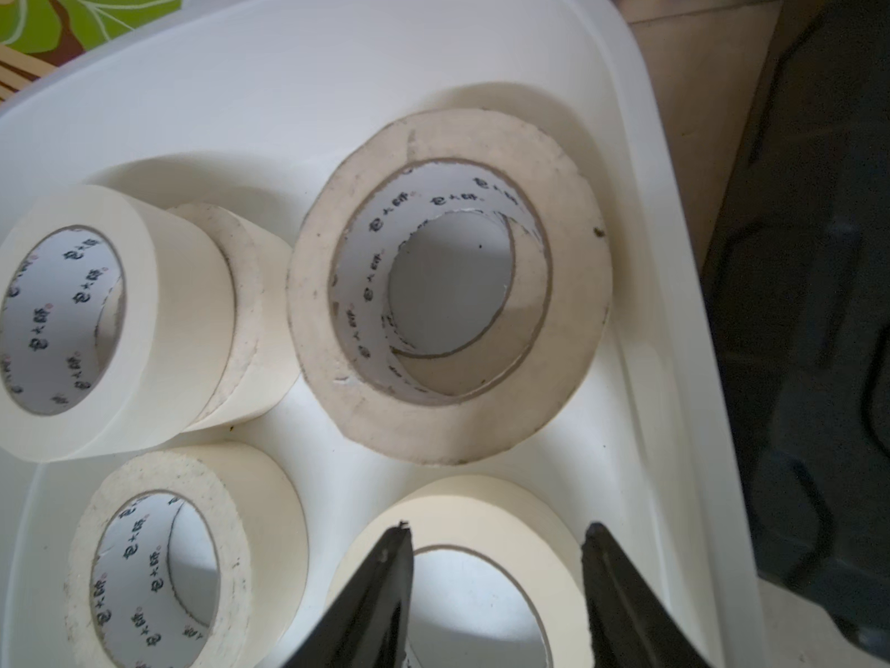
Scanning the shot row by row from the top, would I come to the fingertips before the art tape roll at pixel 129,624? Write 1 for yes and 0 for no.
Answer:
1
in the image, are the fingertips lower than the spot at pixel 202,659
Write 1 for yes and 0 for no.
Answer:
0
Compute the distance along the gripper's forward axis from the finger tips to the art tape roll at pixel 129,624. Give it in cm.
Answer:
4.8
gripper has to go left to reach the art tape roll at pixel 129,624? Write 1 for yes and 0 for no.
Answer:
1
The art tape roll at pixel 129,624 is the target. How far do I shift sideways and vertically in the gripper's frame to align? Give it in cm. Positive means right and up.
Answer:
-19.1, -12.7
